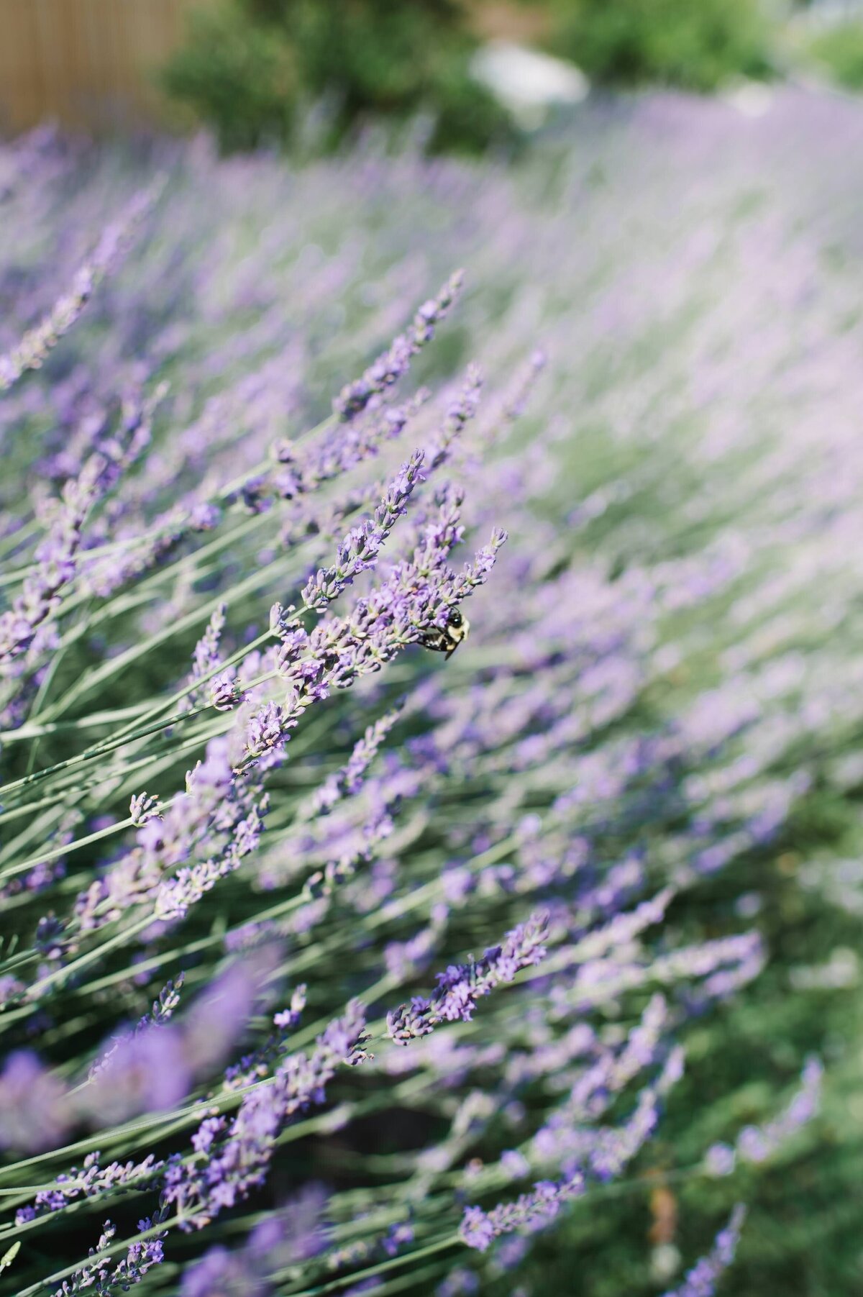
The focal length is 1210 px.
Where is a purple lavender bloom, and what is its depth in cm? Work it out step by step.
Pixel: (259, 1126)
Endpoints: (179, 1214), (363, 1017)
Size in the image = √((363 - 179)² + (1214 - 1017)²) = 270 px
Physical size ≈ 8.3 cm
Distance = focal length · physical size / size in the image = 1210 · 8.3 / 270 = 37.2 cm
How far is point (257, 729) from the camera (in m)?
0.328
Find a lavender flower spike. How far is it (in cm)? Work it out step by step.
Pixel: (364, 539)
Endpoints: (311, 607), (423, 453)
Size in the image = √((423 - 311)² + (607 - 453)²) = 190 px
Physical size ≈ 5.4 cm
Distance = focal length · physical size / size in the image = 1210 · 5.4 / 190 = 34.4 cm
